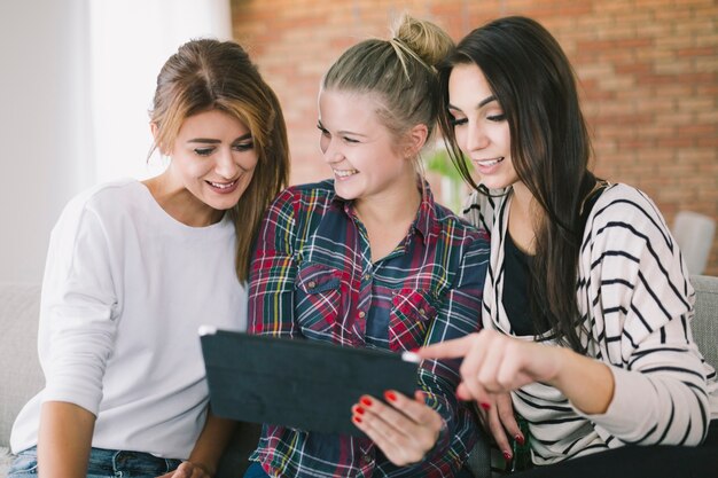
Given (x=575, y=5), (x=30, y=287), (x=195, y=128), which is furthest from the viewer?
(x=575, y=5)

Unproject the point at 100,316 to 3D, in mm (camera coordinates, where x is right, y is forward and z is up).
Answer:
(-451, 1406, -136)

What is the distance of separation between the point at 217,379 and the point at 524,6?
188 inches

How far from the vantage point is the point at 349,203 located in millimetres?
1673

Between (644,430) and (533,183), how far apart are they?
0.47 meters

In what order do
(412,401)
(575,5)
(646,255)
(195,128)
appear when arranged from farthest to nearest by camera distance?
(575,5)
(195,128)
(646,255)
(412,401)

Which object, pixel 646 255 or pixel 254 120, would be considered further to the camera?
pixel 254 120

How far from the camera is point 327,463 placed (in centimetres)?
144

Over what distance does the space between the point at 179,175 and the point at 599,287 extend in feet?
2.74

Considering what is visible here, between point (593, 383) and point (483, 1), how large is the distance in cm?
470

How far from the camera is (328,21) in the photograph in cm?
571

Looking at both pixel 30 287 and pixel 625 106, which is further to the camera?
pixel 625 106

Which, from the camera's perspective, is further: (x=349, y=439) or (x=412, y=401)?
(x=349, y=439)

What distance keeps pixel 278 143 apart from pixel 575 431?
2.68ft

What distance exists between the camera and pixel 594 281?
133 cm

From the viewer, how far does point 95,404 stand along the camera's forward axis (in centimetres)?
134

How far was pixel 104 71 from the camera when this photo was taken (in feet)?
10.8

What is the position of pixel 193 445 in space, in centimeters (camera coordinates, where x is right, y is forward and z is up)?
(-34, 164, -42)

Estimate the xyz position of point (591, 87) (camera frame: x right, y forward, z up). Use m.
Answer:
(1.54, 5.36, 1.01)

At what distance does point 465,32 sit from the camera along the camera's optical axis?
5.50m

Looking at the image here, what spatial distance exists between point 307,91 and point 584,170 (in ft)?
14.7

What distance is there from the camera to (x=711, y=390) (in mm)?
1394

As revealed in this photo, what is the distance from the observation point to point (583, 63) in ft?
17.6
